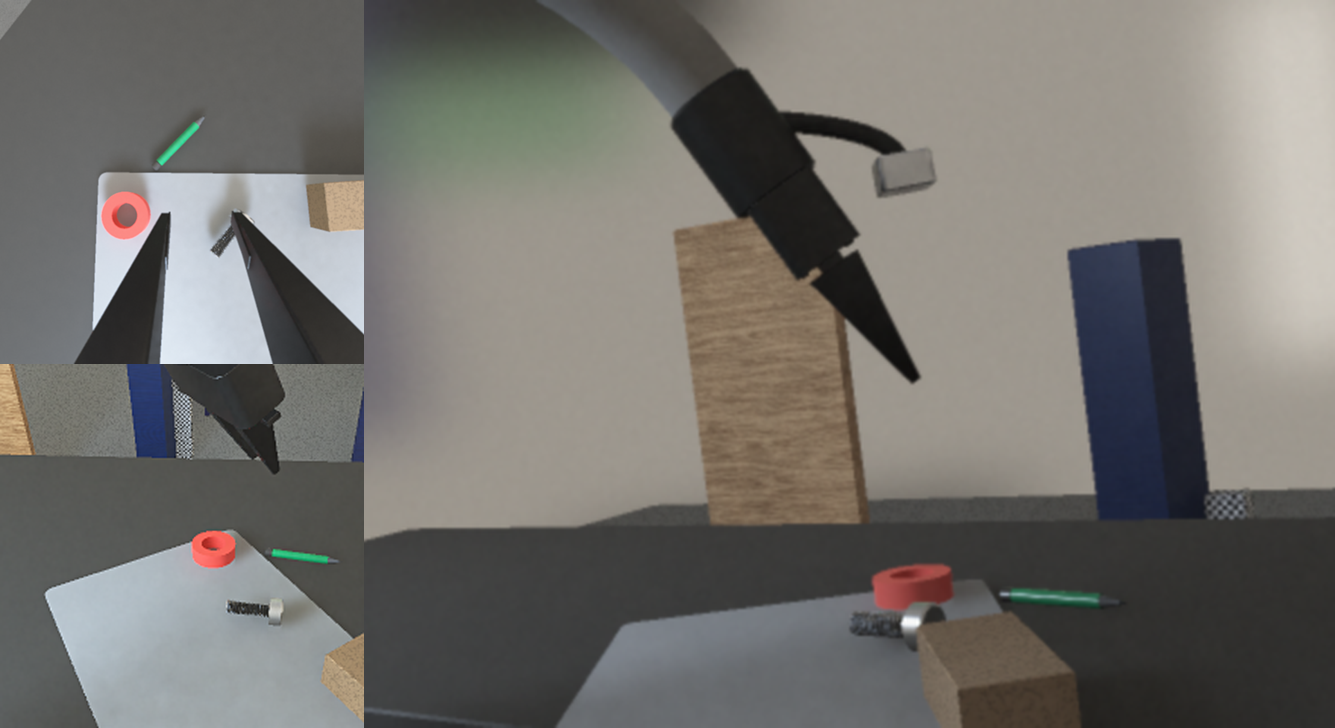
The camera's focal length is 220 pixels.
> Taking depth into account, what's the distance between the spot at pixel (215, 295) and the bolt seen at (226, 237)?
79 millimeters
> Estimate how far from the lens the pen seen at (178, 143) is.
283 millimeters
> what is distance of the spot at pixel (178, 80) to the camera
299 millimeters
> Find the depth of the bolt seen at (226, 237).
260 millimeters
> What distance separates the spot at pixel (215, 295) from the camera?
276 millimeters
